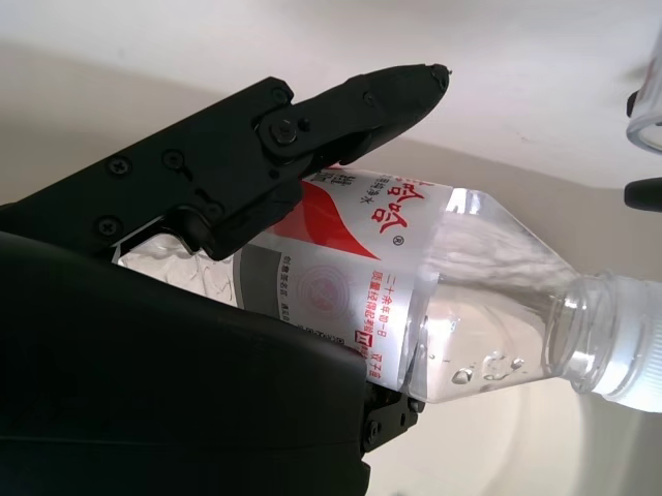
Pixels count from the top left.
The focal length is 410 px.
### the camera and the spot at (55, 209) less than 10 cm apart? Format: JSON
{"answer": true}

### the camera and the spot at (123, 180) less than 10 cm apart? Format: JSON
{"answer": true}

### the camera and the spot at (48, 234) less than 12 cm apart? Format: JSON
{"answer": true}

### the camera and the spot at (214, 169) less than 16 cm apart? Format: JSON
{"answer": true}

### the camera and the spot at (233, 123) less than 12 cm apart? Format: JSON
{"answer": true}

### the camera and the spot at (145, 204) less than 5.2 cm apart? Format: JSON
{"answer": false}

